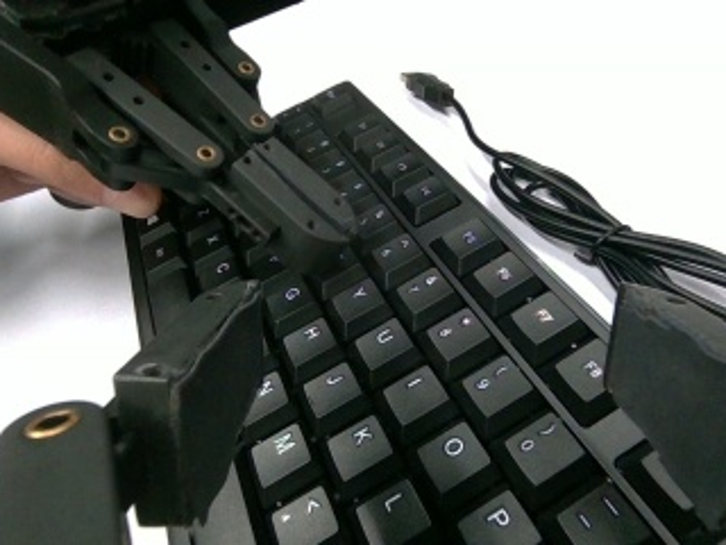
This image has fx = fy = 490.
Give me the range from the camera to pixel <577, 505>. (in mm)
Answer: It's roughly 103 mm from the lens.
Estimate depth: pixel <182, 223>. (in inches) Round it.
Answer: Close to 8 in.
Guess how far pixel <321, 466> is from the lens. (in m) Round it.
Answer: Looks like 0.13 m.
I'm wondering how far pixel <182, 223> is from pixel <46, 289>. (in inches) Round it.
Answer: It comes to 3 in.
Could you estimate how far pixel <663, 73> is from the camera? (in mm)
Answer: 226 mm from the camera.
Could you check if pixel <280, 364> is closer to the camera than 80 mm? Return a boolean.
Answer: False
